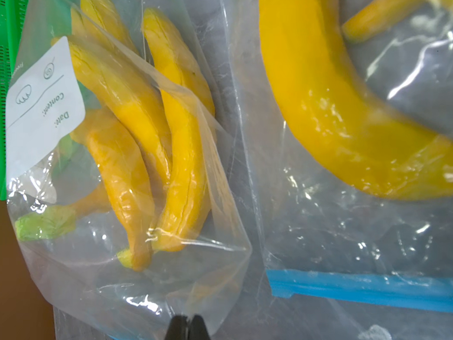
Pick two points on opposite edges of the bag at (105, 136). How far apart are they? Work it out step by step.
Physical span ≈ 13.2 cm
Edges: (7, 153), (214, 119)
Span in pixels = √((214 − 7)² + (153 − 119)²) = 210 px
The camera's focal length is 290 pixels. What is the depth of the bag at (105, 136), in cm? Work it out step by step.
Depth = focal length × physical span ÷ span in pixels = 290 × 13.2 ÷ 210 = 18.2 cm
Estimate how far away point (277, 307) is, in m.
0.175
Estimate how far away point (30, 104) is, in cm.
18.5
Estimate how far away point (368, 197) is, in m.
0.134
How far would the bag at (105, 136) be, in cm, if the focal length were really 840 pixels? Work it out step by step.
Depth = focal length × physical span ÷ span in pixels = 840 × 13.2 ÷ 210 = 52.8 cm
